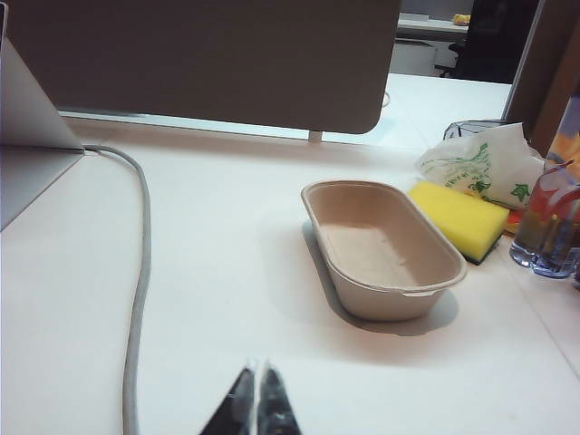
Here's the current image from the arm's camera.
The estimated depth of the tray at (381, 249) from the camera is 43 centimeters.
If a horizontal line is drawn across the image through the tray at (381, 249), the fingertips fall below it.
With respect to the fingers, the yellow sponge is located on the right.
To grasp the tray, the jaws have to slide right.
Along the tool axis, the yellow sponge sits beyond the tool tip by 31 centimeters.
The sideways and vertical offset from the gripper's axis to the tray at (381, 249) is 10 centimeters right and 12 centimeters down.
